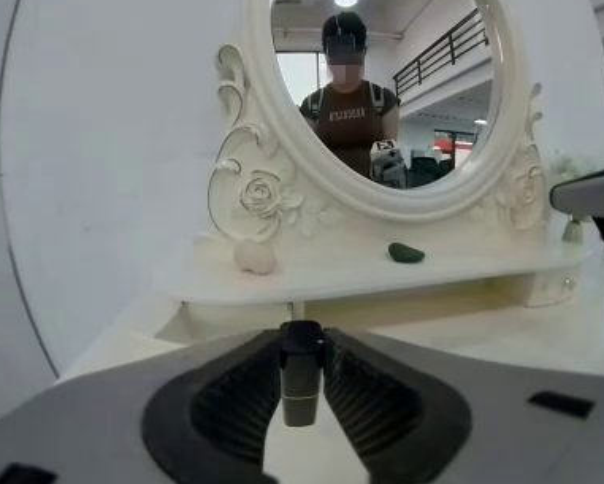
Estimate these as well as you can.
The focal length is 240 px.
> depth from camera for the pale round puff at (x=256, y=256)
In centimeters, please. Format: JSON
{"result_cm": 29.7}
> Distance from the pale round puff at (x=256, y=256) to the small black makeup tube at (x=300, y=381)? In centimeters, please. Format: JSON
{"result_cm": 20.5}
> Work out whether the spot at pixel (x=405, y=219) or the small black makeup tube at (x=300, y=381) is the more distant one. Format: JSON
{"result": "spot at pixel (x=405, y=219)"}
